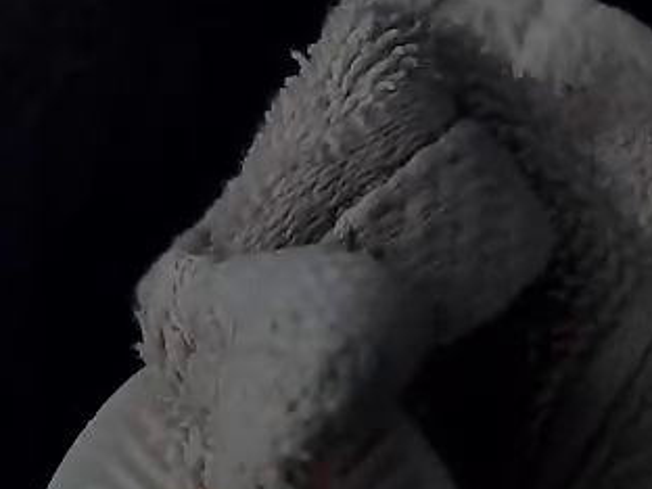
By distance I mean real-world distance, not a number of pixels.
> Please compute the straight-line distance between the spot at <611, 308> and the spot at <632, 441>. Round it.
2 cm
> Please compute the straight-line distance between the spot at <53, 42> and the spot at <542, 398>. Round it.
15 cm
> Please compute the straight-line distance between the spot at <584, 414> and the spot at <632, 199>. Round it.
3 cm
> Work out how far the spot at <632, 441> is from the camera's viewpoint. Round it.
14 cm
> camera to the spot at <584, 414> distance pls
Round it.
15 cm
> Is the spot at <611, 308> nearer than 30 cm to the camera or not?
Yes
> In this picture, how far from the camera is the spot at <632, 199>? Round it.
14 cm
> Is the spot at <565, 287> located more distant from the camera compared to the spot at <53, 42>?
No
